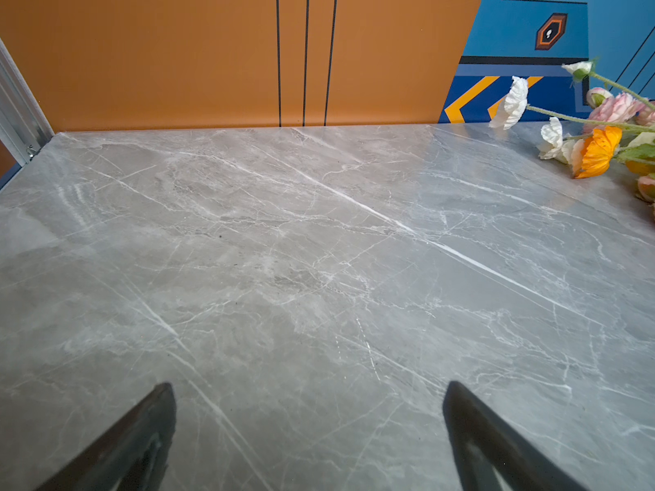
The point at <65, 425> is less than 7 cm from camera, true? -> no
I want to know how far the point at <65, 425> is from the point at <117, 396>. Give it in cm. -> around 2.5 cm
Depth reading at the point at <12, 74>, in cm? -> around 30.6 cm
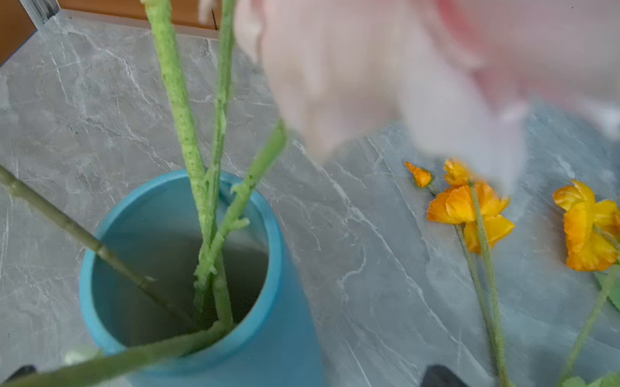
The point at <244, 358> is less than 5 cm from camera, true? -> no
I want to know how far the point at <529, 253> is from the point at <472, 222>. Give it in cm. -> around 4.8 cm
Depth reading at the point at <571, 322>, in cm? -> around 34.8 cm
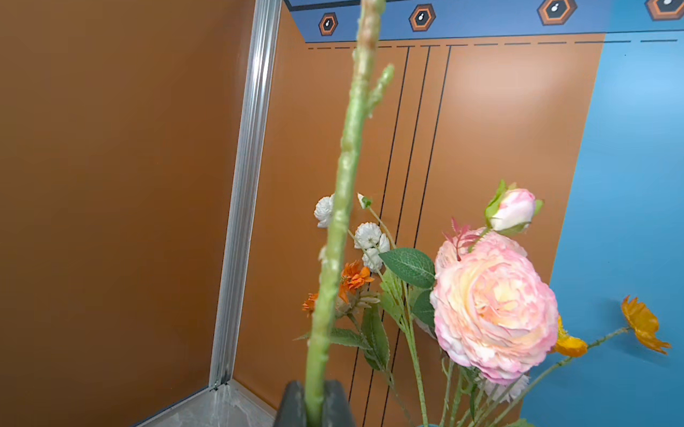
The point at <475, 215> is less than 30 cm from camera, true? -> no
I want to know how far the point at <263, 145> is from the point at <258, 280>. Give it in cm. -> around 30.1 cm
Depth reading at the point at <263, 145>, in cm? -> around 82.7 cm
